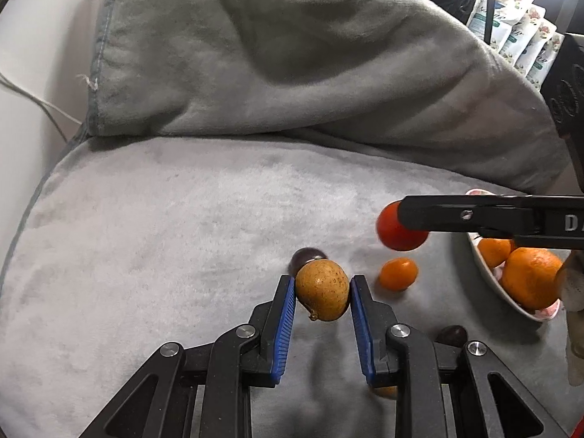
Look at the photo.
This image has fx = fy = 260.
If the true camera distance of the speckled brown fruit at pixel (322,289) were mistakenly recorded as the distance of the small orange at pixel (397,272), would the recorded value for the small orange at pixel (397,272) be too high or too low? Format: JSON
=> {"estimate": "too low"}
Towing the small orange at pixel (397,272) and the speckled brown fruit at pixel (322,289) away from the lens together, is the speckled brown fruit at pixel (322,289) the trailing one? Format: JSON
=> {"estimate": "yes"}
